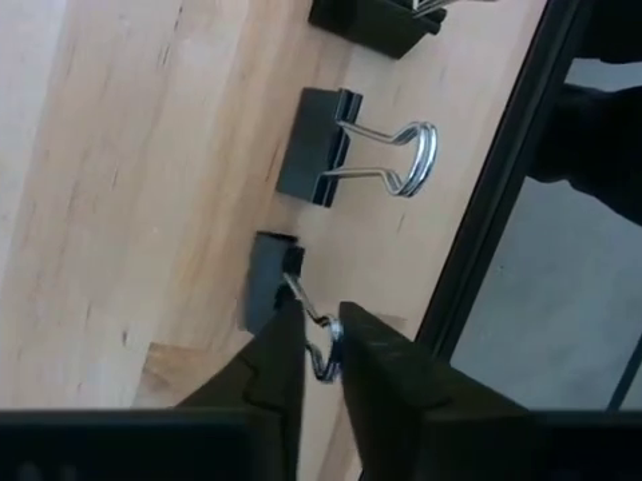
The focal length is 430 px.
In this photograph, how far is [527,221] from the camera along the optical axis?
49.68 inches

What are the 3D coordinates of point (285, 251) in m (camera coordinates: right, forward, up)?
(-0.011, 0.136, -0.004)

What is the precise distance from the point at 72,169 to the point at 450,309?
0.14 meters

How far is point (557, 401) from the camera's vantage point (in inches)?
59.07

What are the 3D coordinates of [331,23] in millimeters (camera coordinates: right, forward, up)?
(3, 131, 65)

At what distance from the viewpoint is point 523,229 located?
126.3cm

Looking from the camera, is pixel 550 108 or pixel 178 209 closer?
pixel 178 209

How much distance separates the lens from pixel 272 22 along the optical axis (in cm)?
12.7

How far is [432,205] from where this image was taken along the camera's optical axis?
0.541 feet

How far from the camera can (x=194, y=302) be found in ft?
0.45

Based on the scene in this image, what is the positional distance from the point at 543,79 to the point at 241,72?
112 mm

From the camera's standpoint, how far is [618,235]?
141.1 cm

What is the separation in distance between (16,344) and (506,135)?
0.18 m

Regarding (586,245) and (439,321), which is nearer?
(439,321)

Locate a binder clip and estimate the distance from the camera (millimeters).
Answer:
(318, 130), 129 millimeters

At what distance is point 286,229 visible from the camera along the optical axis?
0.14 m

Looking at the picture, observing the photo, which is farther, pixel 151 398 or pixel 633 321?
pixel 633 321

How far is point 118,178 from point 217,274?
0.139ft
